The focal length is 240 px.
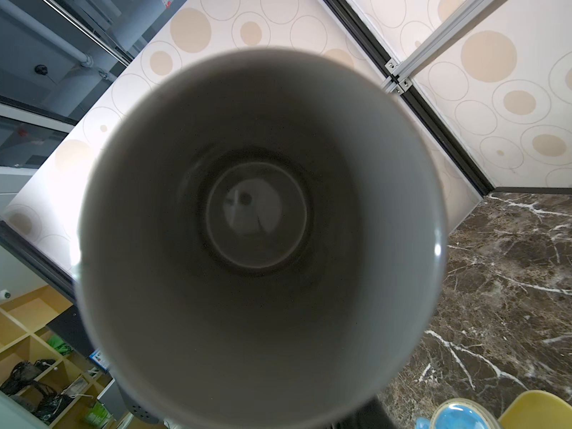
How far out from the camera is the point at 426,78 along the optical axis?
0.609 metres

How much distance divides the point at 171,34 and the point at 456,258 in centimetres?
92.4

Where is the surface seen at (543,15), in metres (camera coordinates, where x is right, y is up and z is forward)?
(0.404, 0.292, 0.349)

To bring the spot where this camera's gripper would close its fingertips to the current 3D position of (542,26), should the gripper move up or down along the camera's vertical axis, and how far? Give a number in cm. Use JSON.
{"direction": "up", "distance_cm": 33.2}

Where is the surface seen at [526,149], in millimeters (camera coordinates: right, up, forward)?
(562, 141, 526)

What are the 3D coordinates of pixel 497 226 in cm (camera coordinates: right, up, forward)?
(52.5, -2.7, 56.5)

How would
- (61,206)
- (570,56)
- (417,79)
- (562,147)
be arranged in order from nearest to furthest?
(570,56) → (562,147) → (417,79) → (61,206)

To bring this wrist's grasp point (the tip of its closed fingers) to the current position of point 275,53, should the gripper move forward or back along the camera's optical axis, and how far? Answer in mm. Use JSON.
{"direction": "back", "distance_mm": 46}

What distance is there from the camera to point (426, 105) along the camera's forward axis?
66.3 cm

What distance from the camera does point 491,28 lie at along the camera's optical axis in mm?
415

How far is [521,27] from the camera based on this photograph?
381mm

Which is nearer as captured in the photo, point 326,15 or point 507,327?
point 507,327

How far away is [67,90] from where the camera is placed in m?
2.129

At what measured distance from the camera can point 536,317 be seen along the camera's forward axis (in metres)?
0.379

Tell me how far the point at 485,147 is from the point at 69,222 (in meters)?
1.146

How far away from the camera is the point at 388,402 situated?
1.588 feet

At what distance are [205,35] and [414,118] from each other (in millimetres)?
621

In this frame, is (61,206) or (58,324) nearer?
(61,206)

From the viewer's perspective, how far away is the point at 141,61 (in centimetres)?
64.6

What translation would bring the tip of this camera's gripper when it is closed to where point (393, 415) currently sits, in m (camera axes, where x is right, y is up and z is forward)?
(0.206, -0.317, 0.364)

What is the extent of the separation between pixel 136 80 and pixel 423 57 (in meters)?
0.721

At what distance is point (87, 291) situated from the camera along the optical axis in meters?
0.053

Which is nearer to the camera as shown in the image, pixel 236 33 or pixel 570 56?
pixel 570 56

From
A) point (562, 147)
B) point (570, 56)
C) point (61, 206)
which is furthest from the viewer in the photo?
point (61, 206)

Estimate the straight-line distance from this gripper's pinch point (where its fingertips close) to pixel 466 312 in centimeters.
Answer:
55.3

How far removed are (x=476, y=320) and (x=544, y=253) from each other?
0.179 meters

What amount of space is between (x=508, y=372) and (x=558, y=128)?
17.46 inches
